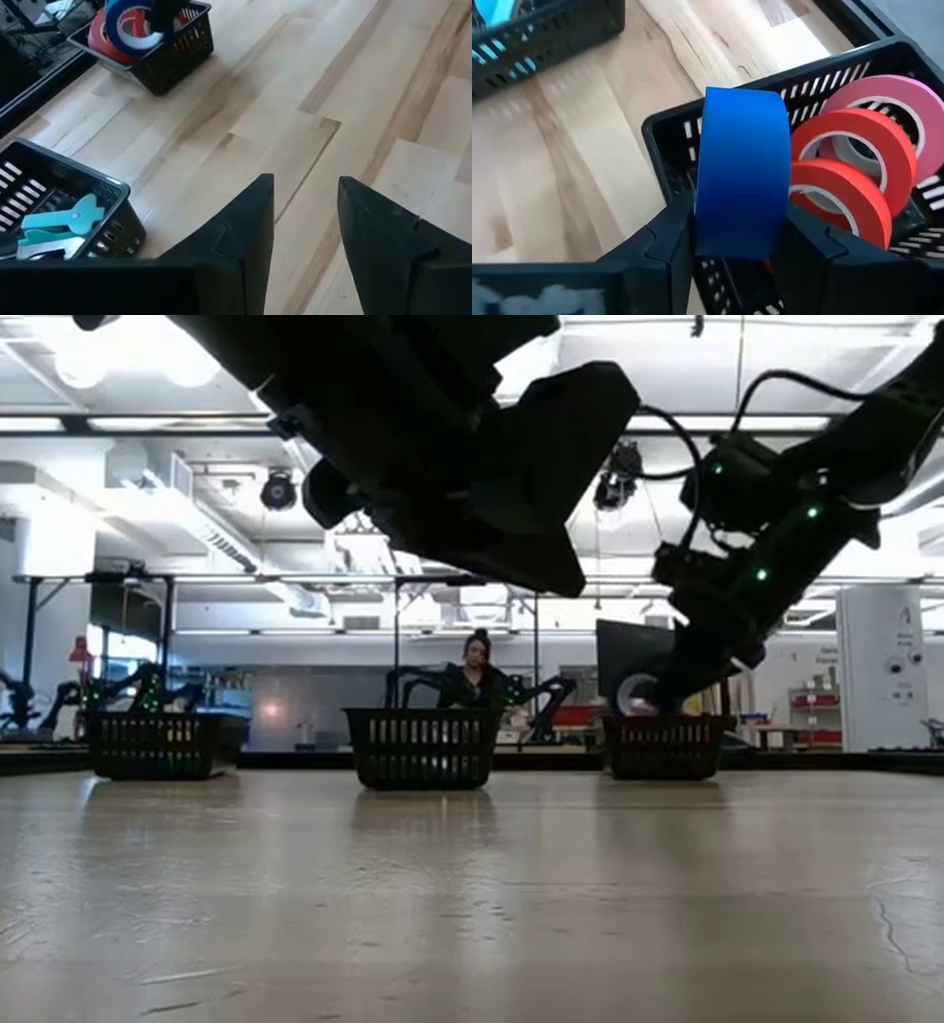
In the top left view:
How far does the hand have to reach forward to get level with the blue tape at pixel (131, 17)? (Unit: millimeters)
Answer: 295 millimeters
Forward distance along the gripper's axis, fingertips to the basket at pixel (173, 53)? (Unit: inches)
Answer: 10.0 inches
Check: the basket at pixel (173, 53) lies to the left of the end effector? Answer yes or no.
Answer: yes
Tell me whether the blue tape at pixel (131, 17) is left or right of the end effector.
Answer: left
